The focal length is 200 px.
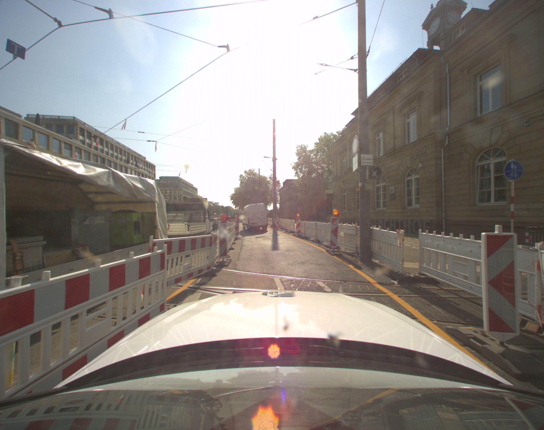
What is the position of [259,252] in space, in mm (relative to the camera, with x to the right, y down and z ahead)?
(-640, 1506, 8086)

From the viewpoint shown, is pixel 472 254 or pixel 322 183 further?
pixel 322 183

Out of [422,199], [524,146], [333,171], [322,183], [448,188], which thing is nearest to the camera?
[524,146]

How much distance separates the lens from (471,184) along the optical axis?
34.4ft

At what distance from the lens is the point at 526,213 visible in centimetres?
839

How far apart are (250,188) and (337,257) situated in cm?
6481

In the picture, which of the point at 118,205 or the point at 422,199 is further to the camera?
the point at 422,199

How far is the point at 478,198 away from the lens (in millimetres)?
10421

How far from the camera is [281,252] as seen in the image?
309 inches

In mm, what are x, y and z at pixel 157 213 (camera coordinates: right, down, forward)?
(-3397, -21, 5850)

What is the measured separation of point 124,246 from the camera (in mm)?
4548

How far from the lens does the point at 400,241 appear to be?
15.8 ft

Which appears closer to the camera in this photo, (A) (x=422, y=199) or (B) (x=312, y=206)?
(A) (x=422, y=199)

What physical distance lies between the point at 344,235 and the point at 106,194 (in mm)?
7862

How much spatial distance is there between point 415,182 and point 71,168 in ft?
218

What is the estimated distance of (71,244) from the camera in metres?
3.66

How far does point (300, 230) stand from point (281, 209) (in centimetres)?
5073

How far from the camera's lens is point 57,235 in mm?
3613

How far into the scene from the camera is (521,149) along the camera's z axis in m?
8.49

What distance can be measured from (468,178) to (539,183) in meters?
2.69

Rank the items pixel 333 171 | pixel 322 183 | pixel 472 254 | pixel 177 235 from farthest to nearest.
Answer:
pixel 322 183
pixel 333 171
pixel 177 235
pixel 472 254

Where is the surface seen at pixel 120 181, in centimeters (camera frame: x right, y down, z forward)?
(-313, -65, 411)

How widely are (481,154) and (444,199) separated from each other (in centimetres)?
369
